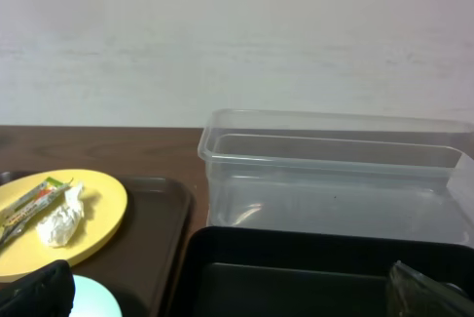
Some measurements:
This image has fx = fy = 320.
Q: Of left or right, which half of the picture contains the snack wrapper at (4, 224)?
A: left
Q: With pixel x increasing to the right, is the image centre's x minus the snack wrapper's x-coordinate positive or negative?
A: positive
